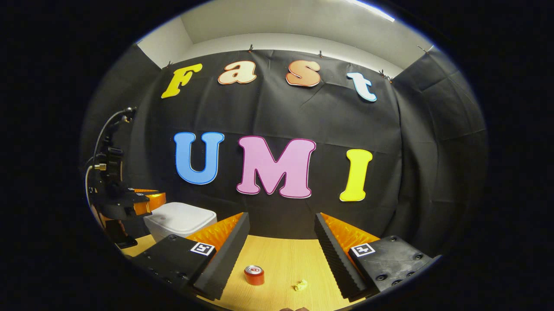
- Give the 3D distance separating pixel (x=391, y=129) and pixel (x=381, y=141). Roughly is fine.
- 0.14 metres.
- Camera-to-pixel (x=198, y=226) range? Roughly is fine.
- 0.26 metres.
- Let me know the depth of pixel (x=294, y=188). Roughly is fine.
- 0.57 metres.
